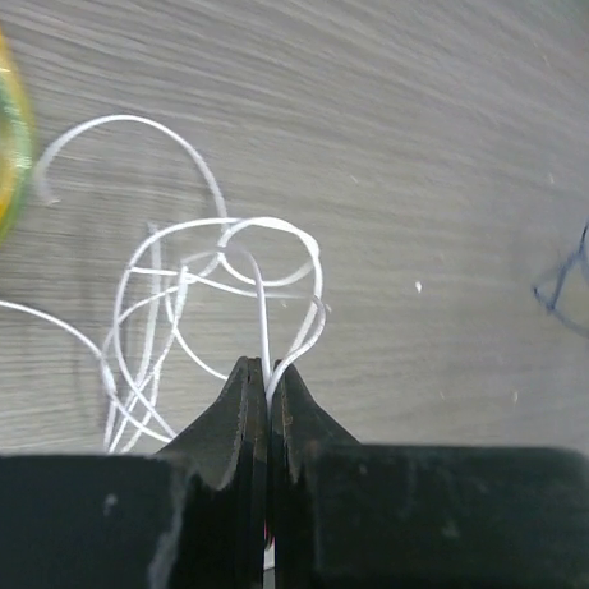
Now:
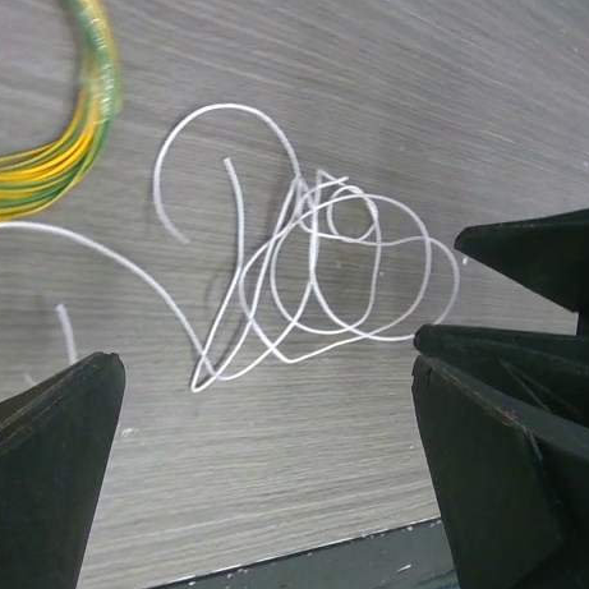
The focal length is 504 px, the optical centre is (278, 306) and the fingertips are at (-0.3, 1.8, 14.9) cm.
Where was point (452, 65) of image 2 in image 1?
[410, 86]
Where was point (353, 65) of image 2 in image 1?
[298, 95]
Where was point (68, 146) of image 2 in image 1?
out of view
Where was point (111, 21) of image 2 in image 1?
[23, 71]
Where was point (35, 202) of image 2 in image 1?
out of view
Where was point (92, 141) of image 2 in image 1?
[4, 208]
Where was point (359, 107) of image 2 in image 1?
[307, 140]
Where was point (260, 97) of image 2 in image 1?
[195, 139]
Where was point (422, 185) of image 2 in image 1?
[372, 215]
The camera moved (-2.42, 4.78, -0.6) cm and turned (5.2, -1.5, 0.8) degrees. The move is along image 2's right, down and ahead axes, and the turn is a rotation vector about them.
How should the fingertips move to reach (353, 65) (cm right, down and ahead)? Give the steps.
Match in image 1: (298, 95)
Lens distortion: small
With the camera's turn undone = (298, 95) rotated by (-5.2, 1.5, -0.8) degrees = (308, 146)
Disparity in y = 146 − 65 = 81 px
Pixels from centre = 146 − 306 = -160 px
Depth = (focal length × move down − pixels from centre × move ahead) / disparity = (504 × 4.78 − (-160) × (-0.6)) / 81 = (2409.12 − 96) / 81 = 2313.12 / 81 = 28.6 cm
Right of the camera ≈ 4.3 cm
Down from the camera ≈ -13.8 cm
From the fingertips = (right, down, depth) − fingertips = (4.3, -13.8, 28.6) − (-0.3, 1.8, 14.9) = (4.6, -15.6, 13.7) cm
Would the fingertips close on that exact spot? no
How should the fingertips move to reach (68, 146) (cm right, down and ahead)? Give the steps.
Match in image 1: out of view, so can't triangulate
Estimated depth ≈ 19.8 cm
Right of the camera ≈ -8.4 cm
Down from the camera ≈ -6.4 cm
From the fingertips = (right, down, depth) − fingertips = (-8.4, -6.4, 19.8) − (-0.3, 1.8, 14.9) = (-8.1, -8.2, 4.9) cm
Would the fingertips close on that exact spot? no
